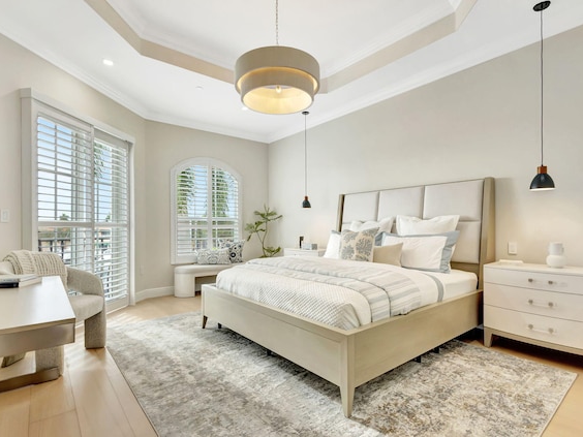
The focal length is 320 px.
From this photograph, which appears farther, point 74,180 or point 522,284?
point 74,180

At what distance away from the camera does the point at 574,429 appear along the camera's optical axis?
1681 mm

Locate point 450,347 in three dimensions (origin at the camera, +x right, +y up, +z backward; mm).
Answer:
(1409, -1148, -2807)

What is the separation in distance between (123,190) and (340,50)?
3.38 m

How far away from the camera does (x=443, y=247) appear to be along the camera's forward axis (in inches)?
119

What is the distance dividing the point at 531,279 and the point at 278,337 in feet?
6.77

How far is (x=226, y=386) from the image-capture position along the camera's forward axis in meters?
2.16

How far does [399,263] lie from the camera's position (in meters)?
3.15

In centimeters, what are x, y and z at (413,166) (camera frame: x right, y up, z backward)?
(149, 63, -384)

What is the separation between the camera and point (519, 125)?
9.79 feet

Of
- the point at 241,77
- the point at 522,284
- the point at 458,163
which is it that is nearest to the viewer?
the point at 241,77

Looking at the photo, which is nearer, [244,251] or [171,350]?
[171,350]

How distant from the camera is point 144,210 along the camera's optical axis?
188 inches

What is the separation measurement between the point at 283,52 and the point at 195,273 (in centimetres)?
375

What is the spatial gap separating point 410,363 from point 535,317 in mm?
1063

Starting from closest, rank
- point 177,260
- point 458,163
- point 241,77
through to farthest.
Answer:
point 241,77
point 458,163
point 177,260

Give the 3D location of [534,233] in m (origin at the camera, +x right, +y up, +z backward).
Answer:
(2.23, -0.14, -2.89)

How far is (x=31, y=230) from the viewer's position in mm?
2949

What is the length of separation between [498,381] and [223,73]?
3948 mm

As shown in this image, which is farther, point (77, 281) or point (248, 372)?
point (77, 281)

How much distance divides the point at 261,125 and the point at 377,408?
15.3 ft

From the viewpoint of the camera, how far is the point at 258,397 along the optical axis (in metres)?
2.03

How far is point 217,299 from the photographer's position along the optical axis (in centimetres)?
309
